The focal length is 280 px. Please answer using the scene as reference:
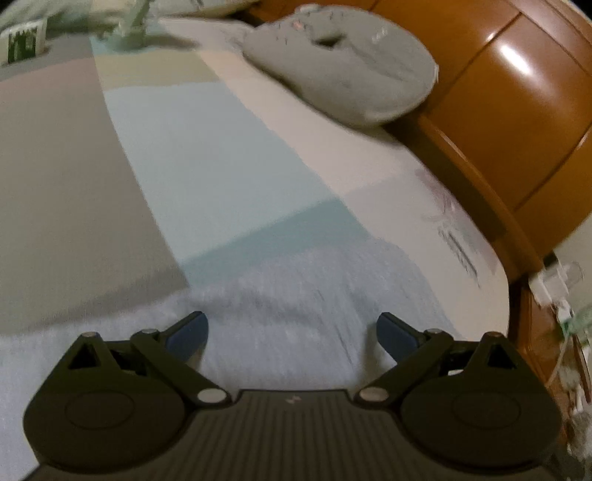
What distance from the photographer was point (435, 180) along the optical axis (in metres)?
0.455

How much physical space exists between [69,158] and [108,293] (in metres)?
0.126

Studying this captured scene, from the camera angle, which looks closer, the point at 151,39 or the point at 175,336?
the point at 175,336

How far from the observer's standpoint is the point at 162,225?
0.548 feet

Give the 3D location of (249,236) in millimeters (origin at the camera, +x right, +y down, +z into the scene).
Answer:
(-31, -10, 194)

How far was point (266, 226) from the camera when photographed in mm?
206

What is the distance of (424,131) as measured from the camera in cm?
45.0

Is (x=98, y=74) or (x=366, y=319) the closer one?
(x=366, y=319)

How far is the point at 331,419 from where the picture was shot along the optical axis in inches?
2.00

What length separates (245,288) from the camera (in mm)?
148

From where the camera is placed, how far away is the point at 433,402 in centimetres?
5.1

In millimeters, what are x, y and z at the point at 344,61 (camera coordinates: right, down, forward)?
(82, -303, 363)

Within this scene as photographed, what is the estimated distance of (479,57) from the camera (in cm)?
33.7

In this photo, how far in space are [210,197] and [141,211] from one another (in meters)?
0.054

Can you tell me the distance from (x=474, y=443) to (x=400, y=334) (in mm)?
76

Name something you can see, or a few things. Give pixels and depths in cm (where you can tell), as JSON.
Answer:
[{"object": "garment", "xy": [296, 289]}, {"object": "orange wooden headboard", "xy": [500, 111], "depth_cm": 35.5}]

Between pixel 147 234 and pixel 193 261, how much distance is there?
36mm

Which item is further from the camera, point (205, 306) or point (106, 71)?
point (106, 71)
